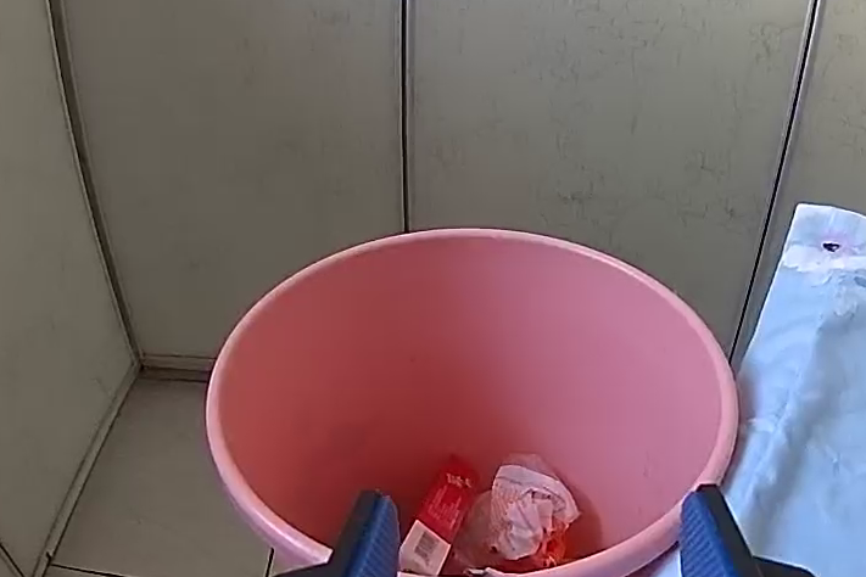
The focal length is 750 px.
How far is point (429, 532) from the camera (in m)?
0.372
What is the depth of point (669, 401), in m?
0.359
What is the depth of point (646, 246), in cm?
81.6
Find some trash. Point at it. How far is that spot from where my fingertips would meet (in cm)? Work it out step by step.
Where the fingertips would meet: pixel (541, 515), depth ≈ 13.1 cm
Trash: pixel (518, 522), depth ≈ 41.6 cm
Ahead = object depth − fingertip depth = 41.6 − 13.1 = 28.5 cm
Right of the fingertips ≈ -1.4 cm
Down from the fingertips ≈ 8.0 cm
Distance = √(ahead² + right² + down²) = √(28.5² + (-1.4)² + 8.0²) = 29.6 cm
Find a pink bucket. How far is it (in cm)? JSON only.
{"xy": [484, 346], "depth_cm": 42.3}
